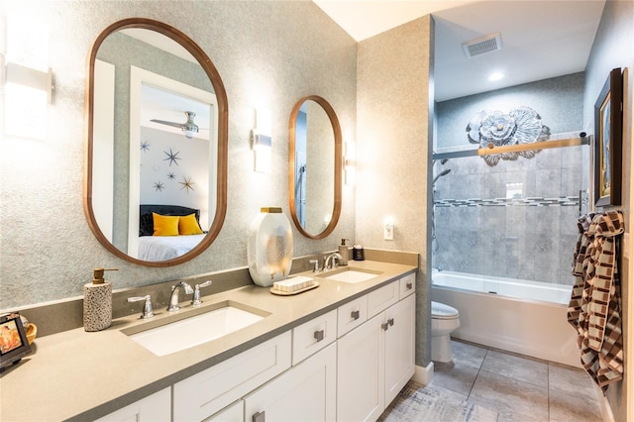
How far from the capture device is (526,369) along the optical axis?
2.37 meters

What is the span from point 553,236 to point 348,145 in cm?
242

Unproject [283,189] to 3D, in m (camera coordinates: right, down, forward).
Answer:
(-0.22, -0.14, 1.92)

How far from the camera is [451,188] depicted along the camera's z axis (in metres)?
3.56

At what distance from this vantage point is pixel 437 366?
2.45 meters

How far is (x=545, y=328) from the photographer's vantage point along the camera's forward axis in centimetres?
252

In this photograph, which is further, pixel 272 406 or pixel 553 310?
pixel 553 310

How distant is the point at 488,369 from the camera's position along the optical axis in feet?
7.84

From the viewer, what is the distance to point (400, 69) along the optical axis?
2.35m

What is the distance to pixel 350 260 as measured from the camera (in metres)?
2.47

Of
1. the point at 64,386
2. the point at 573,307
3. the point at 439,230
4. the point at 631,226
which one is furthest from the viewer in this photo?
the point at 439,230

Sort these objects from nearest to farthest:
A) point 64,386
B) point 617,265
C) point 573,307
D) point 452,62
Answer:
point 64,386, point 617,265, point 573,307, point 452,62

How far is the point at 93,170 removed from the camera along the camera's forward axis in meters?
1.09

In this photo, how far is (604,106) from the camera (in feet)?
5.99

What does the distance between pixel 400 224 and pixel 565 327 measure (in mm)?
1656

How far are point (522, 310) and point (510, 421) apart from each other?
1125 mm

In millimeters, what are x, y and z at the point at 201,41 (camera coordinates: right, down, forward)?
(-571, -841, 1450)

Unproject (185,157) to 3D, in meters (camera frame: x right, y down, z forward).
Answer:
(-0.63, -0.26, 1.41)

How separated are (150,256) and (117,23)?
0.94 metres

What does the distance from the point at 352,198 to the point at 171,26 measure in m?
1.72

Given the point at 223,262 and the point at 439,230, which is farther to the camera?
the point at 439,230

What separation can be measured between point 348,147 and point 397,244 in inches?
35.7

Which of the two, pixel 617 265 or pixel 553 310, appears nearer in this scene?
pixel 617 265
